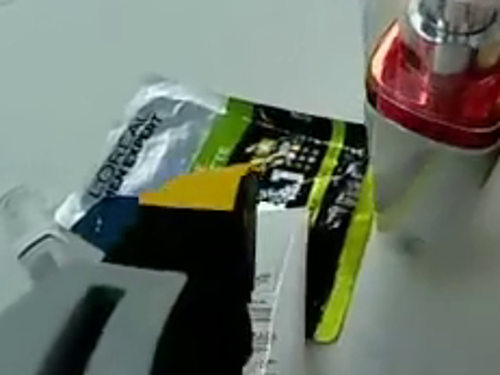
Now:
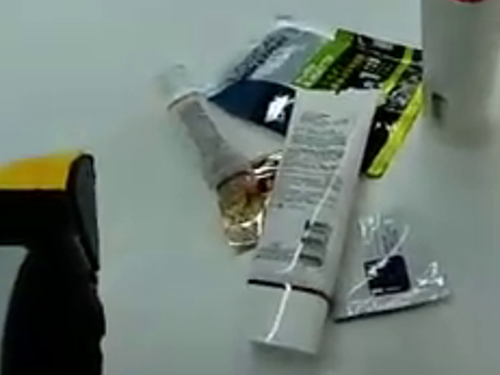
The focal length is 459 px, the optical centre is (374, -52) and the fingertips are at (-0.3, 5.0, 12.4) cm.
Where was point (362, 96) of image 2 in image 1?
[286, 219]
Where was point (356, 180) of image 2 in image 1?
[303, 355]
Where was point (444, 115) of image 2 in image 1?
[420, 249]
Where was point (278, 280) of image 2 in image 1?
out of view
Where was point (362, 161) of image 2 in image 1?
[306, 322]
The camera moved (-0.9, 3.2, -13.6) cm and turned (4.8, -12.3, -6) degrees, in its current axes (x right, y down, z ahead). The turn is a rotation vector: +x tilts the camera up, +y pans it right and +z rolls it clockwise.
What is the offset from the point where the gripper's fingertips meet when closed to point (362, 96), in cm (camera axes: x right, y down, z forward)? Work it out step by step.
Same point in image 1: (286, 219)
Lens distortion: too large to triangulate
Depth ≈ 30.7 cm
Right of the camera ≈ -0.8 cm
Down from the camera ≈ 10.3 cm
Offset = (right, down, depth) − fingertips = (-0.8, 10.3, 30.7) − (-0.3, 5.0, 12.4) = (-0.5, 5.3, 18.3) cm
Between the fingers? no
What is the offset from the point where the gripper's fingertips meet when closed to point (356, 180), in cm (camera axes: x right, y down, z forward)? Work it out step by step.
Same point in image 1: (303, 355)
Lens distortion: too large to triangulate
Depth ≈ 24.6 cm
Right of the camera ≈ -1.1 cm
Down from the camera ≈ 13.7 cm
Offset = (right, down, depth) − fingertips = (-1.1, 13.7, 24.6) − (-0.3, 5.0, 12.4) = (-0.8, 8.7, 12.2) cm
Between the fingers? no
